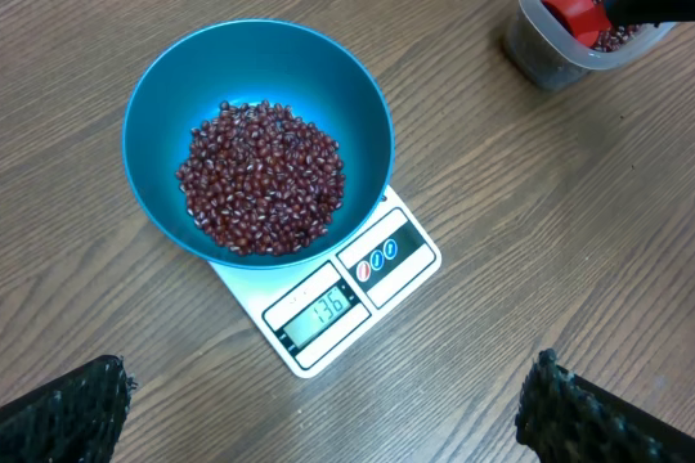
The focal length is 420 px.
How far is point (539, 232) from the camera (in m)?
0.380
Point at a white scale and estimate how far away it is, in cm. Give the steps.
Position in the image: (318, 301)
Endpoints: (256, 325), (408, 210)
Size in the image = √((408 - 256)² + (325 - 210)²) = 191 px
Physical size ≈ 15.1 cm
Distance from the camera = focal length × physical size / size in the image = 420 × 15.1 / 191 = 33.2 cm
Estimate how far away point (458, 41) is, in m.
0.416
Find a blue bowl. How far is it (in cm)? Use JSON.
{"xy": [251, 59], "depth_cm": 30.2}
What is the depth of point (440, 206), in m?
0.373
